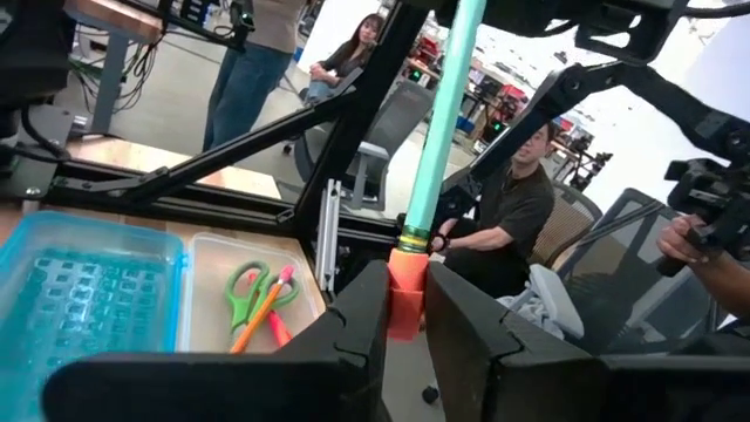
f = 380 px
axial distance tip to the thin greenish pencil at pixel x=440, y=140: 0.01 m
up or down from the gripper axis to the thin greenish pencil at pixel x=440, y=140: up
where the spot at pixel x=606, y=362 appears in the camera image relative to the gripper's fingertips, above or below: below
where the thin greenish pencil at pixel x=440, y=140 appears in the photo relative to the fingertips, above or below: above
